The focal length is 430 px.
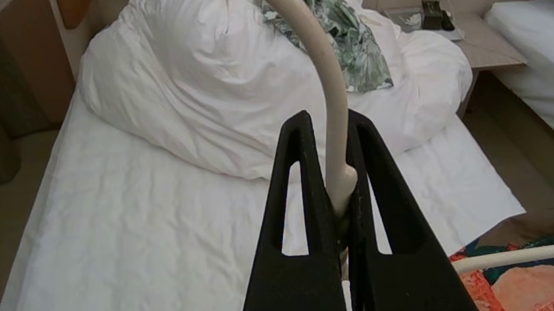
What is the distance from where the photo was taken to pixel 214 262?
3.085 feet

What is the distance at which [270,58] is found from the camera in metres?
0.993

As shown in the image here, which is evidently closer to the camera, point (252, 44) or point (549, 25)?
point (252, 44)

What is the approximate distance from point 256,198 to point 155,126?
33.8 centimetres

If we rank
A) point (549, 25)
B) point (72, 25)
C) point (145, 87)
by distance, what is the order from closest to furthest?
point (145, 87)
point (72, 25)
point (549, 25)

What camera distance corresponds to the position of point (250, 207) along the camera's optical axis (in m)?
1.054

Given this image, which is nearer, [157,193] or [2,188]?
[157,193]

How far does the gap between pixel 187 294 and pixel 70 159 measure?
54.5 centimetres

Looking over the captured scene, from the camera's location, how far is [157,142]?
45.94 inches

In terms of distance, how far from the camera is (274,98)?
3.360ft

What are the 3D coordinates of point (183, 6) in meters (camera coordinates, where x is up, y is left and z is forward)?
(0.349, 0.219, 1.002)

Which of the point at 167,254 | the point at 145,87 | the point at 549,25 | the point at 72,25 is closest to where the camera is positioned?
the point at 167,254

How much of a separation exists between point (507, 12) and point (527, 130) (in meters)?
0.561

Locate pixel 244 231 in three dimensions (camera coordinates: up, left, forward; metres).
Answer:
(-0.175, 0.077, 1.004)

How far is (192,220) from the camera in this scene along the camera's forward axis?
3.362 feet

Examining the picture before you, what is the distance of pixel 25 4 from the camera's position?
1641 mm

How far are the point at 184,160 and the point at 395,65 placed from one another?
619 millimetres

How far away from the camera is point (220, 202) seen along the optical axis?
3.503 feet

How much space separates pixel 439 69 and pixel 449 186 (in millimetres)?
384

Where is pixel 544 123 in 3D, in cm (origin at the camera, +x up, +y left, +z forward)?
(14.2, -119.0, 186.4)

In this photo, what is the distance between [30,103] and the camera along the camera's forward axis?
190.8 centimetres

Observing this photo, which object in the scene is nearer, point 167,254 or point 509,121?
point 167,254

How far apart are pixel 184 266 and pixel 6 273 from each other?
39.57 inches
